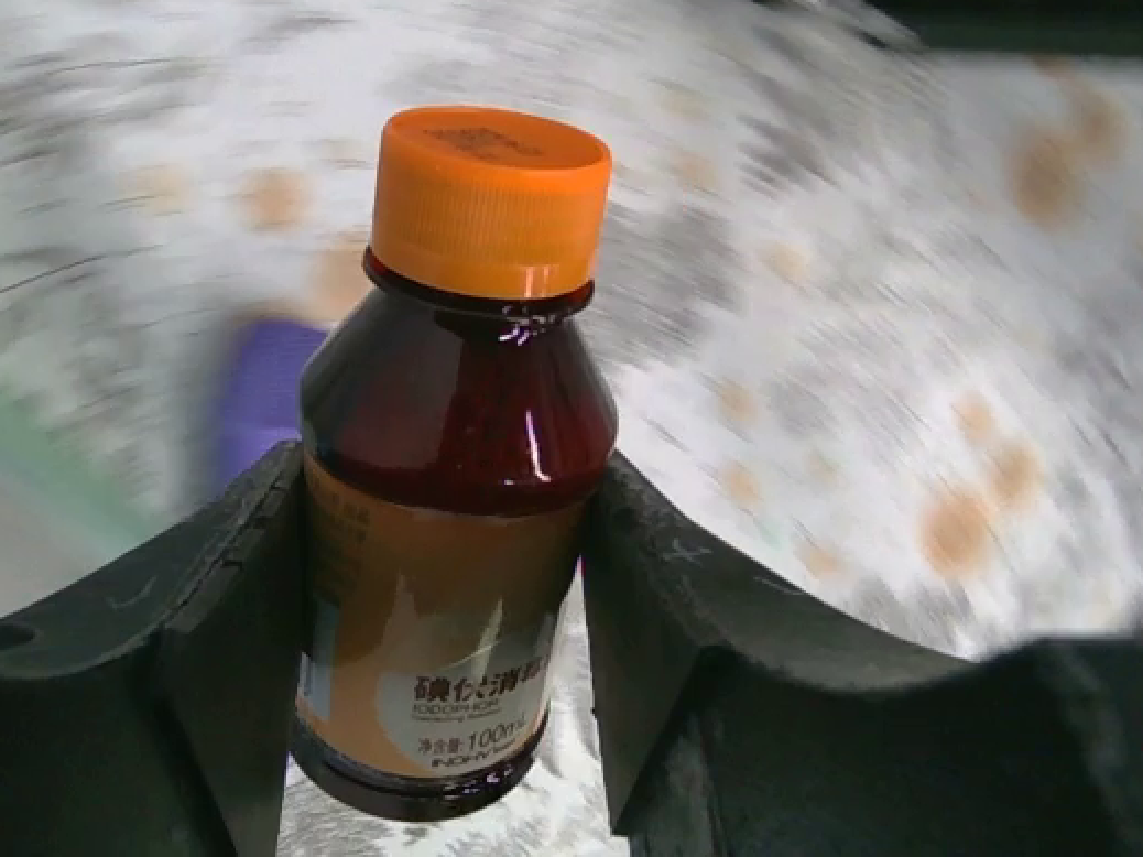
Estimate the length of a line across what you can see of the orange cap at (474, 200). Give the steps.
Physical size: about 2.7 cm
Edge pixels: (378, 185), (600, 221)
Apparent size = sqrt((600 - 378)^2 + (221 - 185)^2) = 225 px
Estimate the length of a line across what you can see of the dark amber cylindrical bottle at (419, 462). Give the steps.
Physical size: about 3.8 cm
Edge pixels: (305, 461), (605, 466)
Apparent size = sqrt((605 - 305)^2 + (466 - 461)^2) = 300 px
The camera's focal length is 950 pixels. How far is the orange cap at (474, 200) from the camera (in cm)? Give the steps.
Depth = focal length * physical size / apparent size = 950 * 2.7 / 225 = 11.4 cm
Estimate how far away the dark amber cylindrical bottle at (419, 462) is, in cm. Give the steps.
Depth = focal length * physical size / apparent size = 950 * 3.8 / 300 = 12.0 cm
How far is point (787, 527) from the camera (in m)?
0.405
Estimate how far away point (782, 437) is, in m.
0.401
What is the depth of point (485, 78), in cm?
34.5
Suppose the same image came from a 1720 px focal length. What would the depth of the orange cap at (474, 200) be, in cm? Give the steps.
Depth = focal length * physical size / apparent size = 1720 * 2.7 / 225 = 20.6 cm
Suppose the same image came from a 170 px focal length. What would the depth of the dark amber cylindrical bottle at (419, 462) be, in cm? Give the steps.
Depth = focal length * physical size / apparent size = 170 * 3.8 / 300 = 2.2 cm
